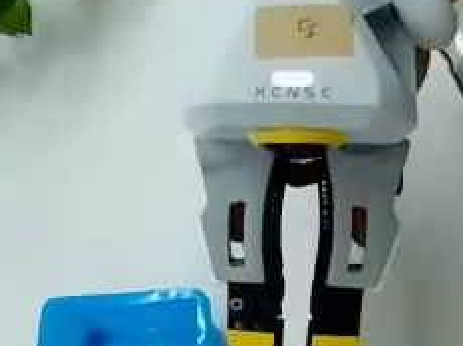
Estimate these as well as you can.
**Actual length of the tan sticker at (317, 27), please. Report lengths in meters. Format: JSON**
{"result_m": 0.025}

